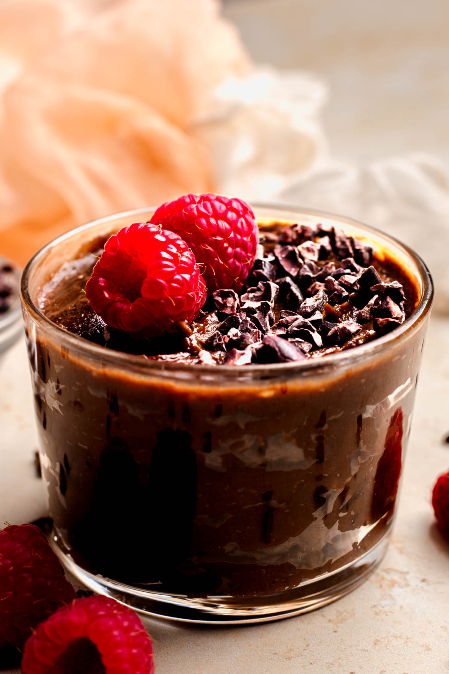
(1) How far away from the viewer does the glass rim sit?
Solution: Approx. 20.3 centimeters
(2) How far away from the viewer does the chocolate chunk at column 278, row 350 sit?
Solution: Approx. 21.1 centimeters
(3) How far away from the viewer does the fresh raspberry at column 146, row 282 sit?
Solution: Approx. 21.7 centimeters
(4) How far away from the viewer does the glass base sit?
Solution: Approx. 22.8 centimeters
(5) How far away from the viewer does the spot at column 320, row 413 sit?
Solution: Approx. 21.1 centimeters
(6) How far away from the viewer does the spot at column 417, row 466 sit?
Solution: Approx. 28.5 centimeters
